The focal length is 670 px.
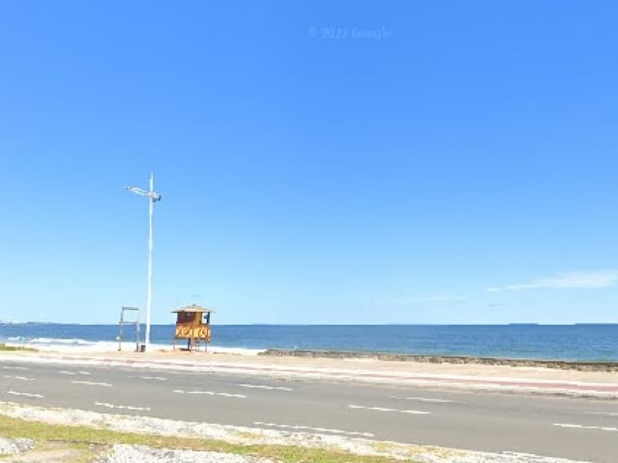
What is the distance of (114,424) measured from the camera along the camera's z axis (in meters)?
13.3

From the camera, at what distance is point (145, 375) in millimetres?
26947

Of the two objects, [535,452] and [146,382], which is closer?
[535,452]

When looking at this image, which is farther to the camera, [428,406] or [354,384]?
[354,384]

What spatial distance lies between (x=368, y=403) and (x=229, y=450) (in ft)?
28.6

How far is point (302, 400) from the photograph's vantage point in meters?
18.8

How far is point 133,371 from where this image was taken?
1153 inches

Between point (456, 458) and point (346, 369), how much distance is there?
1911 centimetres

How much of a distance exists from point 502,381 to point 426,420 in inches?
372

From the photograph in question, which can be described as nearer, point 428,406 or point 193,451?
point 193,451

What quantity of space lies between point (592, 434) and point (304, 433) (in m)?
5.68

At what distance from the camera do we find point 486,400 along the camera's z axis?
63.4ft

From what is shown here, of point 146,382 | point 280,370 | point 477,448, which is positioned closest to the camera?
point 477,448

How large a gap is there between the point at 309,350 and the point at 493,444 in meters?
28.8

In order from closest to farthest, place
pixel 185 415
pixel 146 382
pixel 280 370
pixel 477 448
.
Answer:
pixel 477 448 < pixel 185 415 < pixel 146 382 < pixel 280 370

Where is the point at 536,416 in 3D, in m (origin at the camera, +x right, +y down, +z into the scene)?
(5.33, 4.34, 15.93)

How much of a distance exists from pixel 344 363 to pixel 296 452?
77.0ft

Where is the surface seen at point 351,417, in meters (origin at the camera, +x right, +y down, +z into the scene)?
(0.97, 4.30, 15.63)

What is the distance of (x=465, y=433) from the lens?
44.1 ft

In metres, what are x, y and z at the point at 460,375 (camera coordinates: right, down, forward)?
(5.96, 5.68, 26.77)

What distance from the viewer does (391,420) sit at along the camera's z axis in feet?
49.4

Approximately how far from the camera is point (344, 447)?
11.0m

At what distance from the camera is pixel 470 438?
12846 millimetres
